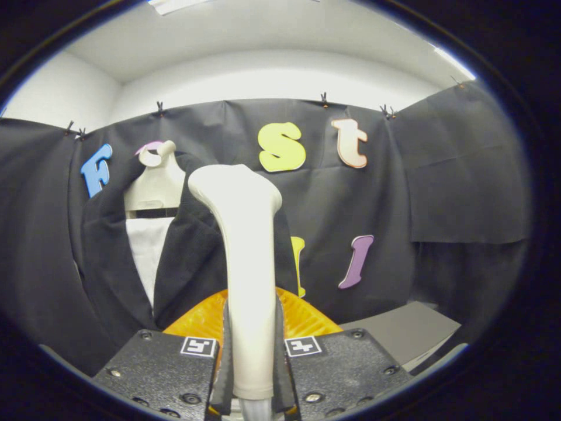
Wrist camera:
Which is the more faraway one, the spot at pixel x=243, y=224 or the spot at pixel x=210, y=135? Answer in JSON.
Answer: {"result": "spot at pixel x=210, y=135"}
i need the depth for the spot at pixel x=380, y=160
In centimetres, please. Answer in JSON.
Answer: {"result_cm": 81}
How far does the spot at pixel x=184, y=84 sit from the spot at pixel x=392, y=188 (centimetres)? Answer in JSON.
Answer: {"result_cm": 127}
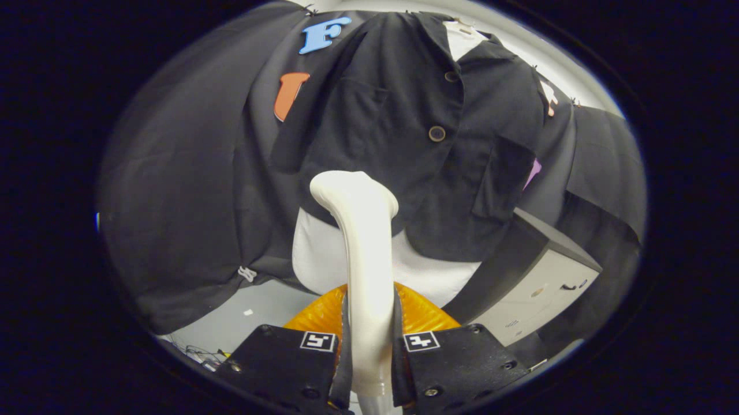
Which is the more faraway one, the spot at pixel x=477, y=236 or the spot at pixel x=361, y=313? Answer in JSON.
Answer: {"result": "spot at pixel x=477, y=236"}
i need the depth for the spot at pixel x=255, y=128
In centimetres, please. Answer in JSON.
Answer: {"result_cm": 62}
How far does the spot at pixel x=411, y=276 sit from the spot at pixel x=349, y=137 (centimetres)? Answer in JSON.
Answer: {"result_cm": 25}
